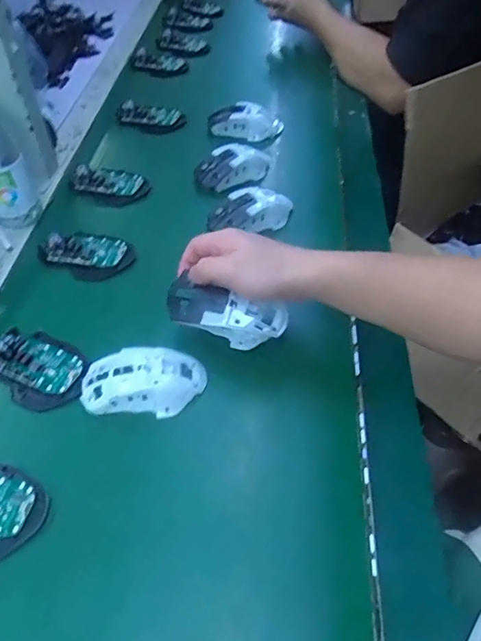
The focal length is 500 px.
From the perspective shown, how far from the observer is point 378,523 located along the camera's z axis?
40.3 centimetres

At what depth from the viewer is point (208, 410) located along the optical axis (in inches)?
18.69

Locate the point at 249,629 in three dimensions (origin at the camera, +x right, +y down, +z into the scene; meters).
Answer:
(0.007, 0.221, 0.360)

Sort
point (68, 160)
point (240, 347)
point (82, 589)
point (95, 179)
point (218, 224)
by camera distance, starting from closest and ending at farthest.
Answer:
point (82, 589) < point (240, 347) < point (218, 224) < point (95, 179) < point (68, 160)

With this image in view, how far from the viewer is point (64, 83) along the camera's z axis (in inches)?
35.86

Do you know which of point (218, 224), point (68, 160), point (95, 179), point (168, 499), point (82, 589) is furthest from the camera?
point (68, 160)

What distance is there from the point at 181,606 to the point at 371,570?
0.471ft

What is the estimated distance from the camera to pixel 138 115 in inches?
32.56

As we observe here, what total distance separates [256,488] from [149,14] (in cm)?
114.5

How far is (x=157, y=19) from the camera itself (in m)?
1.089

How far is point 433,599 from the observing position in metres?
0.372

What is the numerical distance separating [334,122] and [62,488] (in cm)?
70.0

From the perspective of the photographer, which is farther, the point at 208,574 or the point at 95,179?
the point at 95,179

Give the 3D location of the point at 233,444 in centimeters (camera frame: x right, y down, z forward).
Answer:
(-0.7, 11.3, 45.8)

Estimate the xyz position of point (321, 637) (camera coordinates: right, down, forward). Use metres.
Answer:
(0.056, 0.222, 0.354)

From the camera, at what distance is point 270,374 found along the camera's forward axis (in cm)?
50.3

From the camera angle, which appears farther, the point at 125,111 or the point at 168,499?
the point at 125,111

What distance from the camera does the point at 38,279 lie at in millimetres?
604

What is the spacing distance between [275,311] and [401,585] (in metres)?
0.253

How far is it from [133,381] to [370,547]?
0.241m

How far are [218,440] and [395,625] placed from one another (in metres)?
0.196

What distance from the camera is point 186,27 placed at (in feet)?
3.508

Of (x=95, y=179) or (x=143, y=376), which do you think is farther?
(x=95, y=179)
